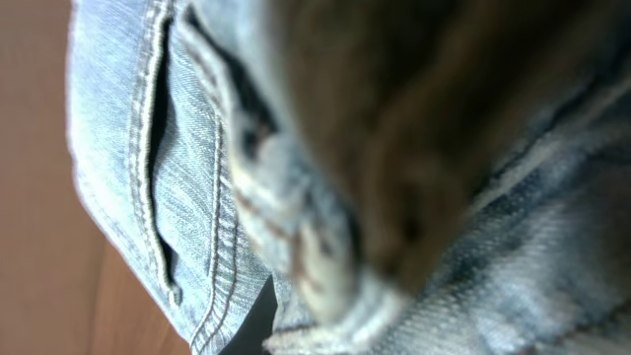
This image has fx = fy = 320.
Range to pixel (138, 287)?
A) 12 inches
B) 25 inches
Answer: A
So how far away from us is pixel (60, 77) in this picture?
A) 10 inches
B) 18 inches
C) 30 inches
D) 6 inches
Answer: A
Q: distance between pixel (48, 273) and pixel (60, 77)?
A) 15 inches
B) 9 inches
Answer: B
